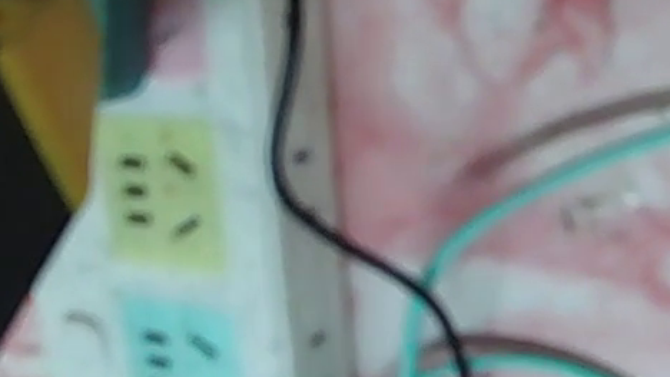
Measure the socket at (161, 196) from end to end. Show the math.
True size ≈ 3.5 cm
Endpoints: (153, 116), (169, 272)
Apparent size = sqrt((169 - 153)^2 + (272 - 116)^2) = 157 px
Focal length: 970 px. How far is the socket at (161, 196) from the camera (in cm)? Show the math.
Distance = focal length * true size / apparent size = 970 * 3.5 / 157 = 21.6 cm
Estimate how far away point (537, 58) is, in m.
0.20
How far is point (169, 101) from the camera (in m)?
0.20
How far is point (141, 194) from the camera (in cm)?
20.7
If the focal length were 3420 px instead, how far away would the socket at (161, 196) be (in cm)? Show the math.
Distance = focal length * true size / apparent size = 3420 * 3.5 / 157 = 76.2 cm
